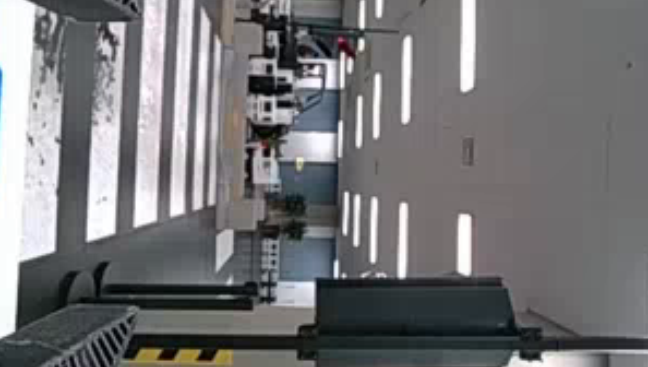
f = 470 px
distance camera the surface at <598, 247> 2.53 meters
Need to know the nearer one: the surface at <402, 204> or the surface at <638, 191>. The surface at <638, 191>
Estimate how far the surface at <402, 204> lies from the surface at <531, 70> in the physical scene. 3.69 meters
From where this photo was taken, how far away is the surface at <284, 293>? 11.64 meters
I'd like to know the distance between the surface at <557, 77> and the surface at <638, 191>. 0.96 meters
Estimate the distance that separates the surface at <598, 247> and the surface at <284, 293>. 9.72 meters
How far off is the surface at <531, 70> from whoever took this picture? 3.23 meters
